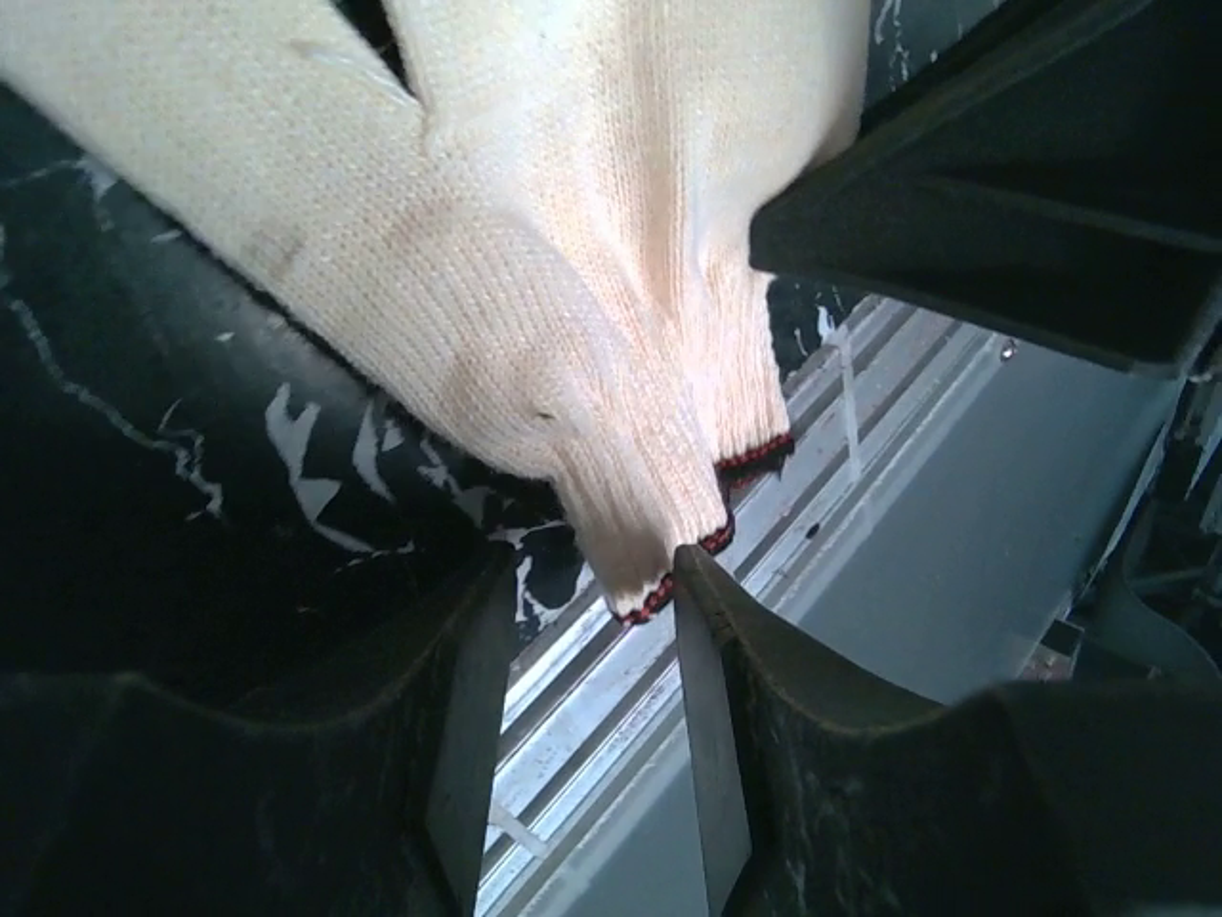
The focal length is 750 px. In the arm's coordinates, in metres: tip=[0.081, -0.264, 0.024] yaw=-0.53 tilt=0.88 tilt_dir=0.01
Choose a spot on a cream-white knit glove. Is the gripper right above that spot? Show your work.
Cream-white knit glove: pixel (252, 115)
Where the gripper would land: (592, 559)
Gap right in the image ≈ -0.048 m
Gap up in the image ≈ 0.081 m
Image right, in the arm's axes = (cos(yaw), sin(yaw)) = (cos(-0.53), sin(-0.53)) = (0.863, -0.506)
Image up, in the arm's axes = (-sin(yaw), cos(yaw)) = (0.506, 0.863)
Move = gap right · image right + gap up · image up = -0.048 · (0.863, -0.506) + 0.081 · (0.506, 0.863) = (0.000, 0.094) m
Goal = tip + move = (0.081, -0.264) + (0.000, 0.094) = (0.081, -0.170) m
Distance to move = √(0.000² + 0.094²) = 0.094 m
Lined up (within 0.02 m)? 0.094 ≥ 0.02, so no
